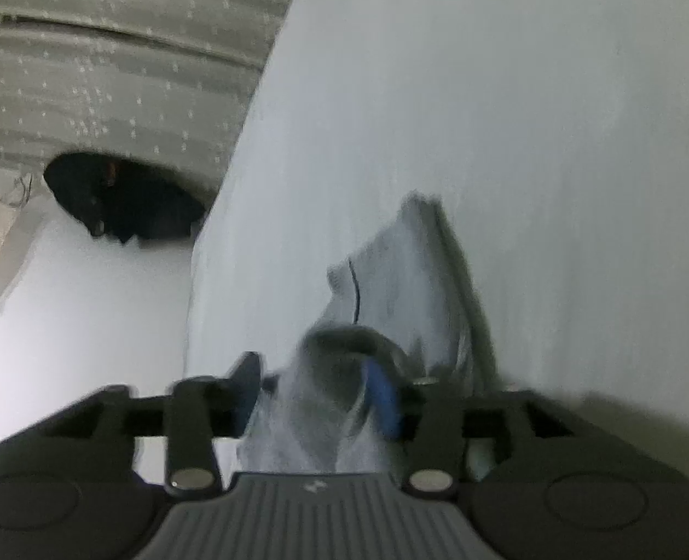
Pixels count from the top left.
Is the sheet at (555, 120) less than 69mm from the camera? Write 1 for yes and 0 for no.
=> 0
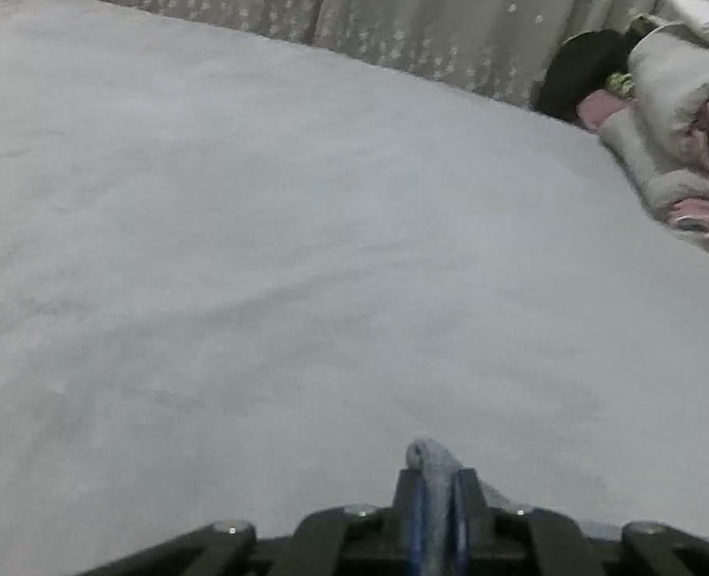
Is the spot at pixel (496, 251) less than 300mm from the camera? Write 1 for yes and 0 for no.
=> 0
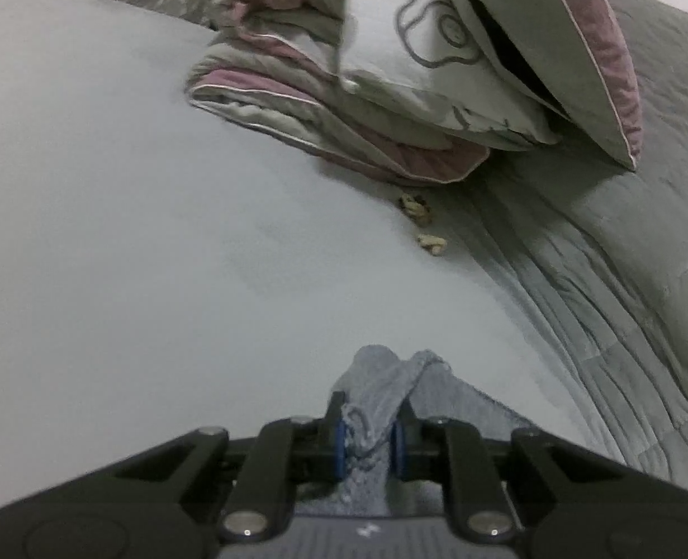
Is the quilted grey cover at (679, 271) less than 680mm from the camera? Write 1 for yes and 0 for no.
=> 1
